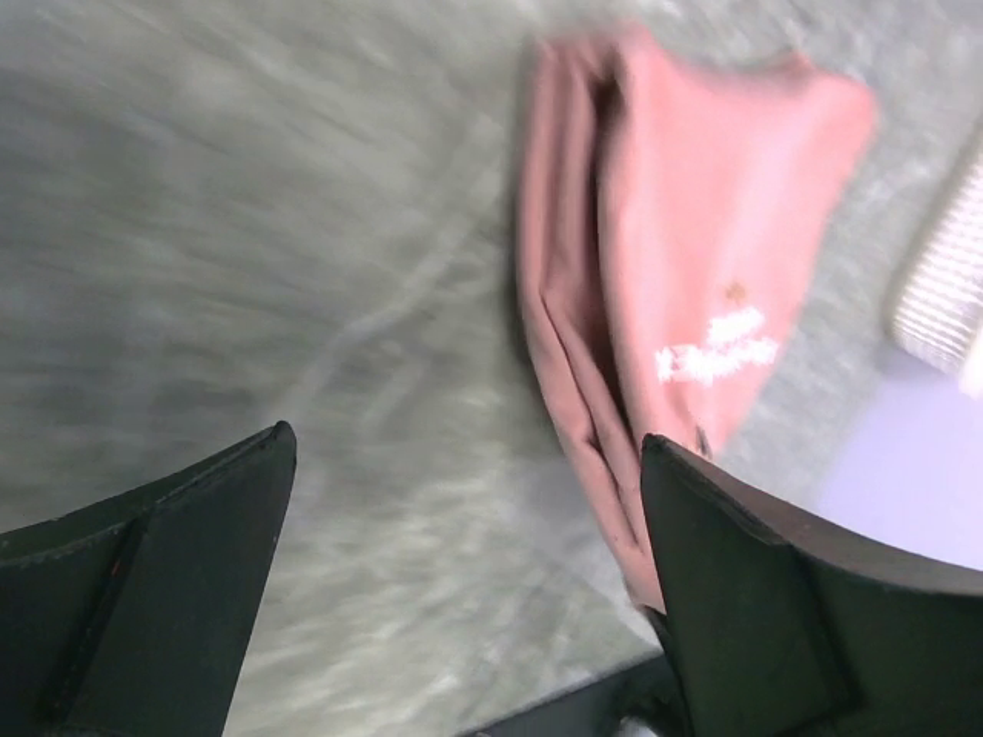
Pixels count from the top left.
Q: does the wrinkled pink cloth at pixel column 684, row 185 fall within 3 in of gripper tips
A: No.
